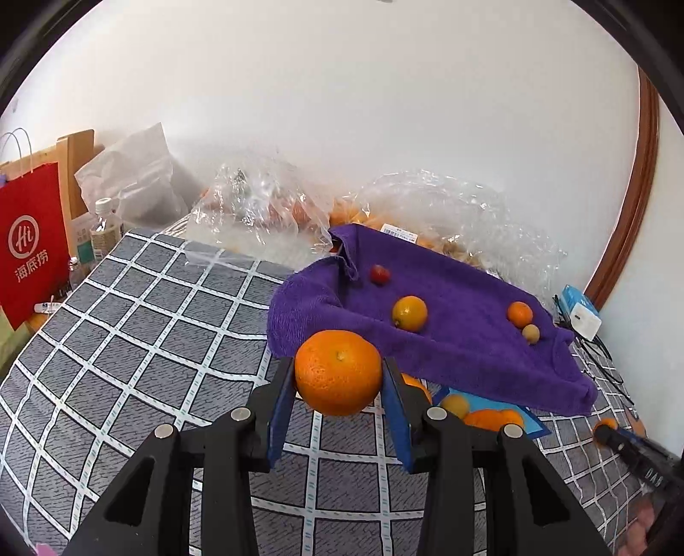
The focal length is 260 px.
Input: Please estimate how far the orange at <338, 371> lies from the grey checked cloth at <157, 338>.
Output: 148 mm
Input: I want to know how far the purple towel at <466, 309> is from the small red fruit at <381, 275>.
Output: 125 mm
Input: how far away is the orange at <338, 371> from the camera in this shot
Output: 99 mm
